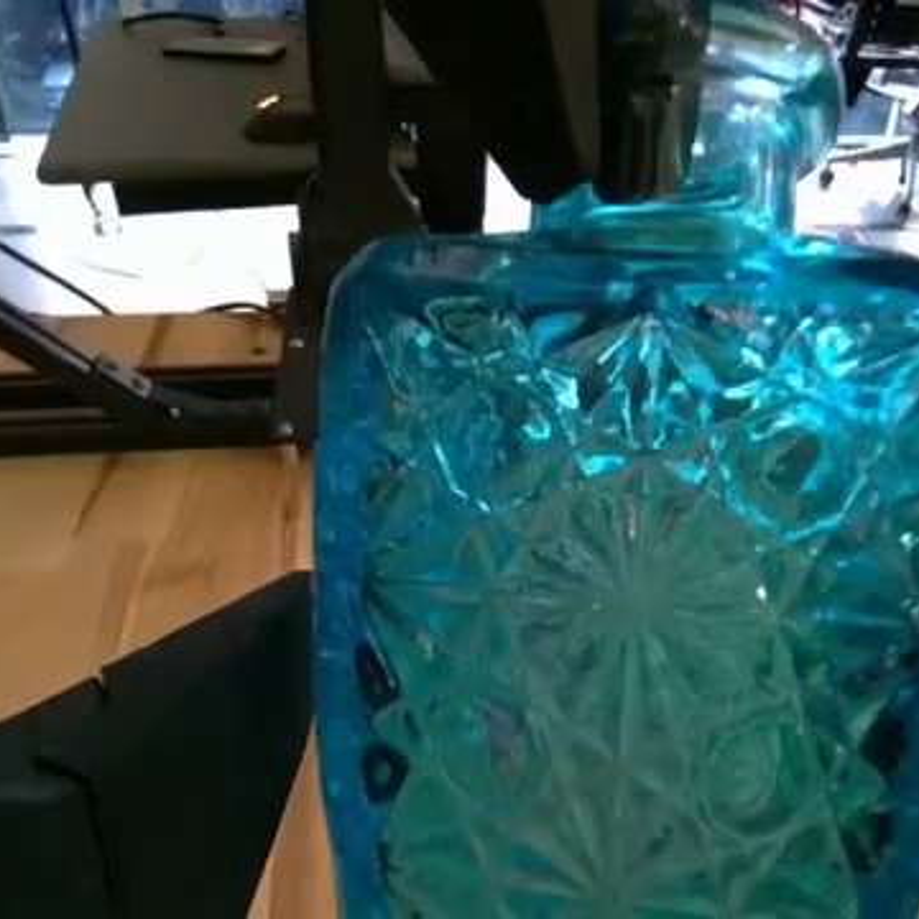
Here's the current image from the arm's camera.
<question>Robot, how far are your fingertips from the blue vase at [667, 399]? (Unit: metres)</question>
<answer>0.042</answer>
